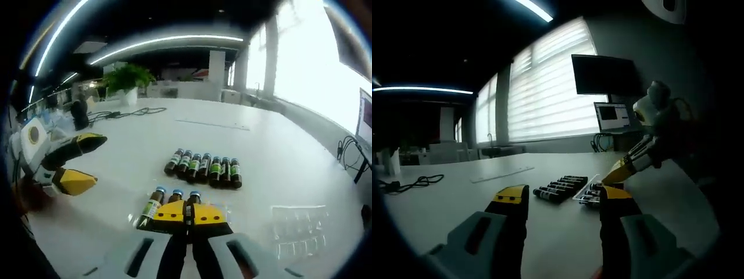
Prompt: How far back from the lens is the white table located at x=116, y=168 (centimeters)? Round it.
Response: 21

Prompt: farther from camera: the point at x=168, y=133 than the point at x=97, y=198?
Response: yes

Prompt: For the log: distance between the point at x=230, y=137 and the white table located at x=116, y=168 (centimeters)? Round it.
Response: 31

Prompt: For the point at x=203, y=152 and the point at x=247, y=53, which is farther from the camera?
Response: point at x=247, y=53

